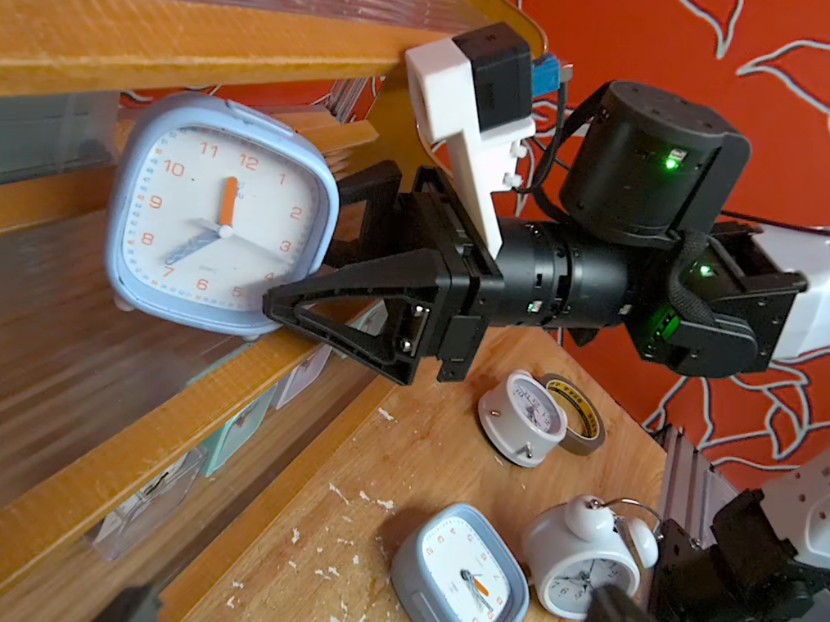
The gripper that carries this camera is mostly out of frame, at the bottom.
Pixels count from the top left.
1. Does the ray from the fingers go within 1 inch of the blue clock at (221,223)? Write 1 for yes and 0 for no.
0
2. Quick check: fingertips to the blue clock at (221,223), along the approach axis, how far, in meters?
0.165
